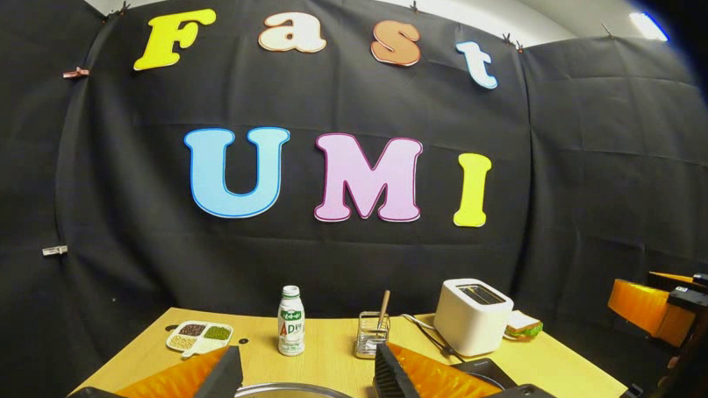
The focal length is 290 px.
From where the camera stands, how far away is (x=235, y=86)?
76.5 centimetres

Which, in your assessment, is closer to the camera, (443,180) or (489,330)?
(489,330)

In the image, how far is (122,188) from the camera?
66.4 cm

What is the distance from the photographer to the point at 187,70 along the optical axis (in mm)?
728

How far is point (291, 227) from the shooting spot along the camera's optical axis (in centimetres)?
81.9

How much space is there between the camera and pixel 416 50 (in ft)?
2.908

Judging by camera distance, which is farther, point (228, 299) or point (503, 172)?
point (503, 172)

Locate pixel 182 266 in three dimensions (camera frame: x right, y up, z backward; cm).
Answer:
(-52.4, -23.1, -72.2)

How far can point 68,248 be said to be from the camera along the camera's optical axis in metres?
0.549

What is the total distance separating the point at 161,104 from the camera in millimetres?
709

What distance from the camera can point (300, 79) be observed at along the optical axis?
81.0 cm

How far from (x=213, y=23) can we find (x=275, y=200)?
31.67 inches

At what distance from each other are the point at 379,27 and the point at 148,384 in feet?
3.849

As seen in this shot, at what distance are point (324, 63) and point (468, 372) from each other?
1.025m

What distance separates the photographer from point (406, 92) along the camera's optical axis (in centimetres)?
87.8

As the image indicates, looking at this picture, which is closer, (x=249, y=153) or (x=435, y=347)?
(x=435, y=347)

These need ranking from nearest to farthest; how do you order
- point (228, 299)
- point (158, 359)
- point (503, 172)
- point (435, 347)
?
point (158, 359), point (435, 347), point (228, 299), point (503, 172)

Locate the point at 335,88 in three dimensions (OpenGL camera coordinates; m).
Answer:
(-0.046, 0.401, -0.836)

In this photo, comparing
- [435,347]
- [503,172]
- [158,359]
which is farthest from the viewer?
[503,172]

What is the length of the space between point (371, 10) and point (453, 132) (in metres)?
0.636

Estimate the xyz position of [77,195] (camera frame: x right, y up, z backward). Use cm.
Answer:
(-92.7, 3.9, -60.8)

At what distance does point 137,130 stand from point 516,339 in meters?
1.346

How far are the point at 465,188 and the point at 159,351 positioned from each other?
1.057 m
